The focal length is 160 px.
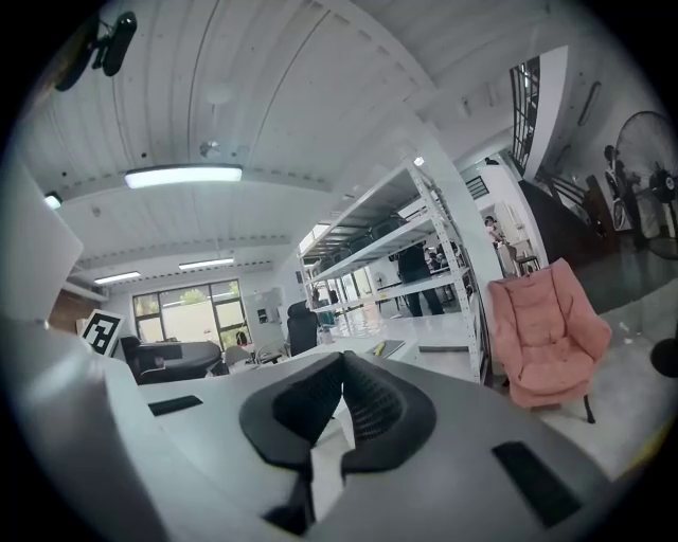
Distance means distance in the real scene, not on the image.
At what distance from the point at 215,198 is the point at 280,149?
1.342 metres

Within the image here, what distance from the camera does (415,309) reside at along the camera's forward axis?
2.125m

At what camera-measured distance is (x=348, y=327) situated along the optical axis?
248.8 centimetres

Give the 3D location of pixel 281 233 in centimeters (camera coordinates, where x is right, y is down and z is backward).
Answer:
(-159.9, -110.0, -397.4)

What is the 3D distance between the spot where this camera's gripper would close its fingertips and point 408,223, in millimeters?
1226

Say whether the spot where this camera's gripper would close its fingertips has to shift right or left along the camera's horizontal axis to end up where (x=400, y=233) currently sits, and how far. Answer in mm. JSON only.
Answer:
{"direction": "right", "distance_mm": 462}

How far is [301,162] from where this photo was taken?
2051 millimetres

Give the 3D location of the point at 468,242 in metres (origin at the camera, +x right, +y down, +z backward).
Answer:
(1.130, -0.293, -1.214)

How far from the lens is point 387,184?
1298 millimetres

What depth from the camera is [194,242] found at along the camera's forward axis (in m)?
2.899

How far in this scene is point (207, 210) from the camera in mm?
2208

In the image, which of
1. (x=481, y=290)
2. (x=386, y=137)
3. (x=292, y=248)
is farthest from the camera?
(x=292, y=248)

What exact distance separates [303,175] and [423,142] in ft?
5.938

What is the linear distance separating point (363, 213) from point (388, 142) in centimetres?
110.4

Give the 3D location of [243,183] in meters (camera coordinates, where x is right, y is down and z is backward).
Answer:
(-1.508, -1.396, -2.020)

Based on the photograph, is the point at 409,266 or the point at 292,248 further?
the point at 292,248

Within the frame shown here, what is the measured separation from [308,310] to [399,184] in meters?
1.652

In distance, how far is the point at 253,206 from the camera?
2635 mm

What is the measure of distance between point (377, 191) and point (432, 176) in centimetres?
62.7

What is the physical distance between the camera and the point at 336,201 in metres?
2.794

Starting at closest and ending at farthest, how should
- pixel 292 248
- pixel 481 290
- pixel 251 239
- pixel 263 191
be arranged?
pixel 481 290 → pixel 263 191 → pixel 251 239 → pixel 292 248

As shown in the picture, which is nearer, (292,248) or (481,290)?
(481,290)

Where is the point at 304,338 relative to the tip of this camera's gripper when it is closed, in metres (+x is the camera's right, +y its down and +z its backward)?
(-0.446, 0.694, -1.712)

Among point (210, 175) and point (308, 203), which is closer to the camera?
point (210, 175)

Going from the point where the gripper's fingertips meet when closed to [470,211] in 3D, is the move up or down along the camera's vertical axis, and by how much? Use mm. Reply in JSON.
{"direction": "up", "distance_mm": 623}

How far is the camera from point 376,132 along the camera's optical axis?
173.1 centimetres

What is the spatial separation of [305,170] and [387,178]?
1.637 m
